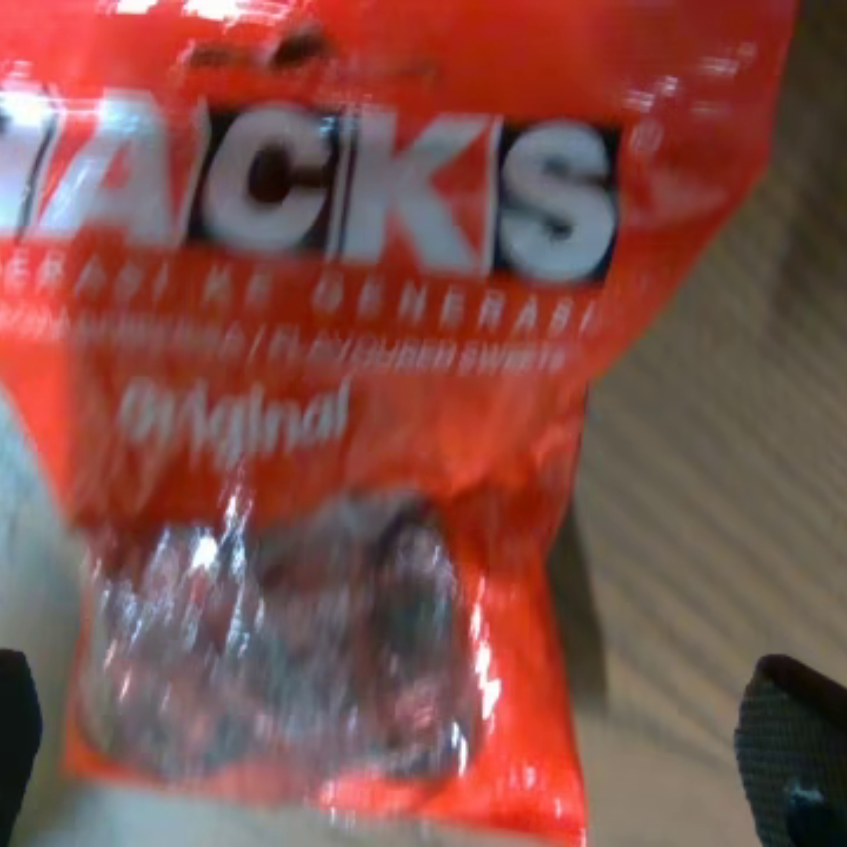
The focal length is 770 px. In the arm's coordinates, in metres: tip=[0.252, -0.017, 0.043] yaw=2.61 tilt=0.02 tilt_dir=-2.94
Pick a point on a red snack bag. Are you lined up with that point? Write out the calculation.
Red snack bag: at (316, 222)
Where the gripper would land: (374, 566)
Error right in the picture ≈ -0.007 m
Error up in the picture ≈ 0.054 m
Picture right, in the arm's axes = (cos(yaw), sin(yaw)) = (cos(2.61), sin(2.61)) = (-0.862, 0.507)
Picture up, in the arm's axes = (-sin(yaw), cos(yaw)) = (-0.507, -0.862)
Move = error right * picture right + error up * picture up = -0.007 * (-0.862, 0.507) + 0.054 * (-0.507, -0.862) = (-0.021, -0.050) m
Target = tip + move = (0.252, -0.017) + (-0.021, -0.050) = (0.231, -0.067) m
Length of the move = sqrt((-0.021)^2 + (-0.050)^2) = 0.054 m
Lined up (within 0.02 m)? 0.054 >= 0.02, so no
